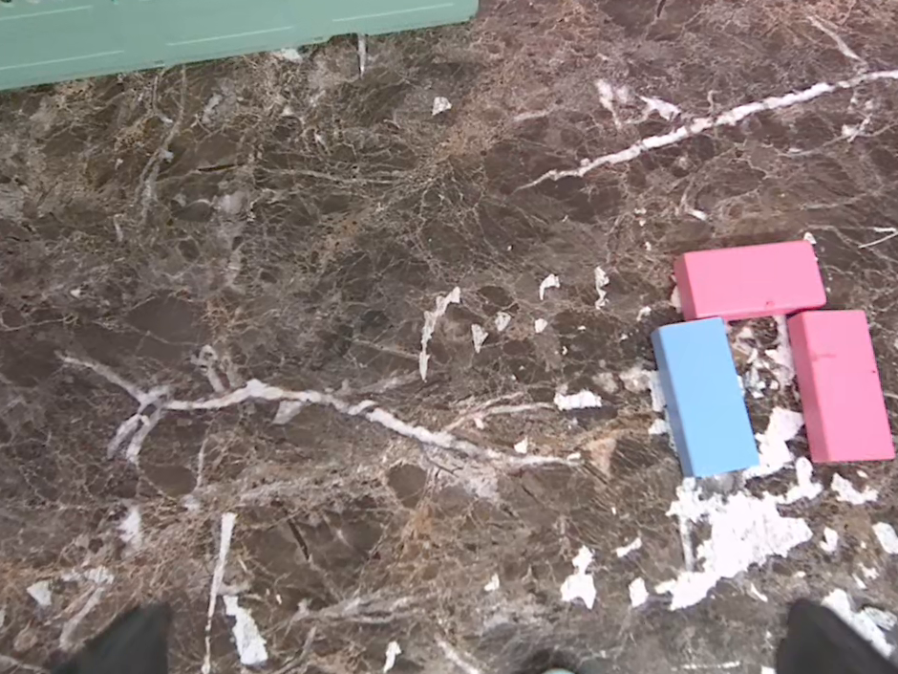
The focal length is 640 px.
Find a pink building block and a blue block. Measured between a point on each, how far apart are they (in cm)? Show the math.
Pink building block: pixel (829, 338), depth: about 27.9 cm
Blue block: pixel (701, 386), depth: about 27.2 cm
Offset across the image: about 6.2 cm
Depth offset = 27.9 - 27.2 = 0.7 cm
Straight-line distance = sqrt(offset across the image^2 + depth offset^2) = sqrt(6.2^2 + 0.7^2) = 6.2 cm
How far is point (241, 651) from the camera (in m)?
0.252
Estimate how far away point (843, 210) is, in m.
0.313
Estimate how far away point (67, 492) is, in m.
0.266
